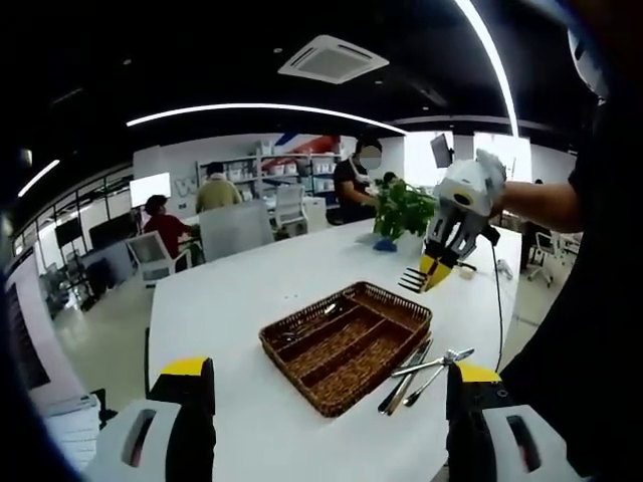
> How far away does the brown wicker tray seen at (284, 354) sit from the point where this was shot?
About 0.42 m.
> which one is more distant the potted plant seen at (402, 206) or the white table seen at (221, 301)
The potted plant.
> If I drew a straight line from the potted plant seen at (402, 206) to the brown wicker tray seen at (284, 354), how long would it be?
About 0.72 m.
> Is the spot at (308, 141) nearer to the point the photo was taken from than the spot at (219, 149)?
No.
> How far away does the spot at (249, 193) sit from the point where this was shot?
About 4.84 m.
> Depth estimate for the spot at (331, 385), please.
About 0.36 m.
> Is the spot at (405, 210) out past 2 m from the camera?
No.
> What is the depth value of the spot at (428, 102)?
About 3.26 m.
